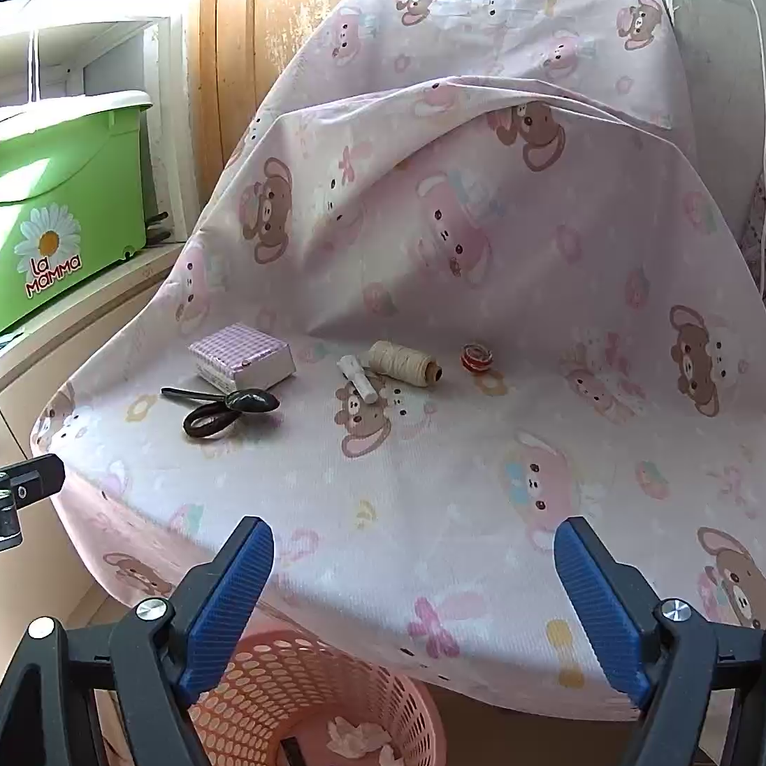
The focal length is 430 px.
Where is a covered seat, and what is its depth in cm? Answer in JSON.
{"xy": [451, 495], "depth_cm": 22.3}
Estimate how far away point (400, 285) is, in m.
0.315
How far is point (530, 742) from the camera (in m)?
0.405
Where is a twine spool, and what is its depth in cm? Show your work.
Pixel: (403, 360)
Edges: (367, 352), (440, 376)
Size in the image = sqrt((440 - 367)**2 + (376 - 352)**2) = 77 px
Actual size ~ 5.6 cm
Distance from the camera = focal length * actual size / size in the image = 430 * 5.6 / 77 = 31.3 cm
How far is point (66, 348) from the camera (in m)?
0.429
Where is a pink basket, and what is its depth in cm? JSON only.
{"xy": [339, 719], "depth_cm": 44.1}
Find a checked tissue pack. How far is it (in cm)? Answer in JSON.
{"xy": [241, 360], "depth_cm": 27.9}
